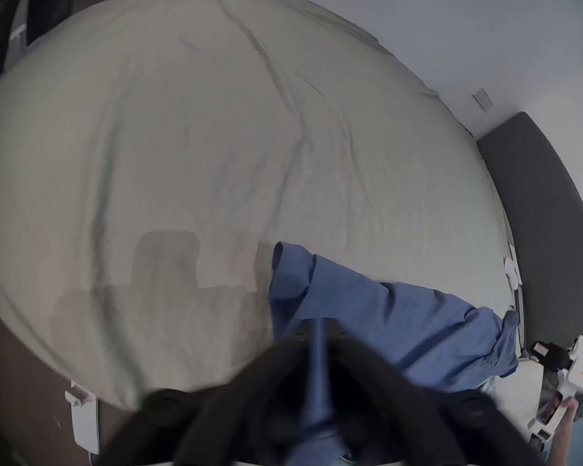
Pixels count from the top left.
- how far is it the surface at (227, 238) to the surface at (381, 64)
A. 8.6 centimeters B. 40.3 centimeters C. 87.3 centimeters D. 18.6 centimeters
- C.
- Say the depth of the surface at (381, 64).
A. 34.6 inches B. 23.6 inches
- B.
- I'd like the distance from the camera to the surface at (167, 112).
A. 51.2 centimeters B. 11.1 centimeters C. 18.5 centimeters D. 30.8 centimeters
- C.
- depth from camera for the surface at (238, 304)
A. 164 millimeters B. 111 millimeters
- A.
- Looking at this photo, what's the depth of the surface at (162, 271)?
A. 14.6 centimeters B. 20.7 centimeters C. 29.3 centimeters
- A.
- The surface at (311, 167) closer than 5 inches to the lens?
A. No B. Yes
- A.
